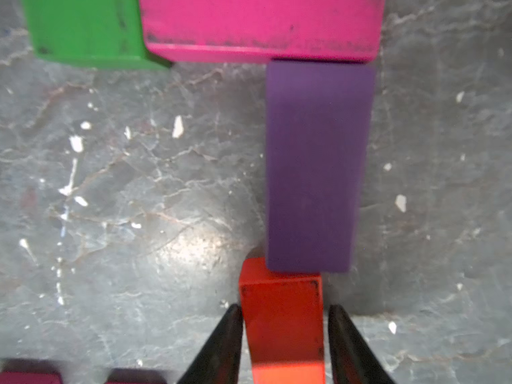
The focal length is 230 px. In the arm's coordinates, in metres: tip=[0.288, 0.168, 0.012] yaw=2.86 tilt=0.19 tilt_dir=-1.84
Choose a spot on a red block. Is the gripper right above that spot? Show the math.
Red block: at (281, 325)
Going straight down, the gripper lands at: (290, 314)
Error right in the picture ≈ -0.003 m
Error up in the picture ≈ 0.006 m (as if seen from straight overhead; perspective puts the point's pixel below the landing spot)
Picture right, in the arm's axes = (cos(yaw), sin(yaw)) = (cos(2.86), sin(2.86)) = (-0.961, 0.278)
Picture up, in the arm's axes = (-sin(yaw), cos(yaw)) = (-0.278, -0.961)
Move = error right × picture right + error up × picture up = -0.003 × (-0.961, 0.278) + 0.006 × (-0.278, -0.961) = (0.001, -0.007) m
New position = tip + move = (0.288, 0.168) + (0.001, -0.007) = (0.289, 0.161) m
Length of the move = √(0.001² + (-0.007)²) = 0.007 m
Lined up (within 0.02 m)? 0.007 < 0.02, so yes
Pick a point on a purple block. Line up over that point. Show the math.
Purple block: at (313, 165)
Going straight down, the gripper lands at: (290, 314)
Error right in the picture ≈ 0.007 m
Error up in the picture ≈ 0.062 m
Picture right, in the arm's axes = (cos(yaw), sin(yaw)) = (cos(2.86), sin(2.86)) = (-0.961, 0.278)
Picture up, in the arm's axes = (-sin(yaw), cos(yaw)) = (-0.278, -0.961)
Move = error right × picture right + error up × picture up = 0.007 × (-0.961, 0.278) + 0.062 × (-0.278, -0.961) = (-0.024, -0.058) m
New position = tip + move = (0.288, 0.168) + (-0.024, -0.058) = (0.264, 0.110) m
Length of the move = √((-0.024)² + (-0.058)²) = 0.063 m
Lined up already (within 0.02 m)? 0.063 ≥ 0.02, so no
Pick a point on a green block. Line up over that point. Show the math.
Green block: at (83, 21)
Going straight down, the gripper lands at: (290, 314)
Error right in the picture ≈ -0.052 m
Error up in the picture ≈ 0.095 m
Picture right, in the arm's axes = (cos(yaw), sin(yaw)) = (cos(2.86), sin(2.86)) = (-0.961, 0.278)
Picture up, in the arm's axes = (-sin(yaw), cos(yaw)) = (-0.278, -0.961)
Move = error right × picture right + error up × picture up = -0.052 × (-0.961, 0.278) + 0.095 × (-0.278, -0.961) = (0.024, -0.106) m
New position = tip + move = (0.288, 0.168) + (0.024, -0.106) = (0.312, 0.062) m
Length of the move = √(0.024² + (-0.106)²) = 0.109 m
Lined up already (within 0.02 m)? 0.109 ≥ 0.02, so no
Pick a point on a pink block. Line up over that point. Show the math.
Pink block: at (258, 18)
Going straight down, the gripper lands at: (290, 314)
Error right in the picture ≈ -0.008 m
Error up in the picture ≈ 0.097 m
Picture right, in the arm's axes = (cos(yaw), sin(yaw)) = (cos(2.86), sin(2.86)) = (-0.961, 0.278)
Picture up, in the arm's axes = (-sin(yaw), cos(yaw)) = (-0.278, -0.961)
Move = error right × picture right + error up × picture up = -0.008 × (-0.961, 0.278) + 0.097 × (-0.278, -0.961) = (-0.019, -0.095) m
New position = tip + move = (0.288, 0.168) + (-0.019, -0.095) = (0.269, 0.073) m
Length of the move = √((-0.019)² + (-0.095)²) = 0.097 m
Lined up already (within 0.02 m)? 0.097 ≥ 0.02, so no
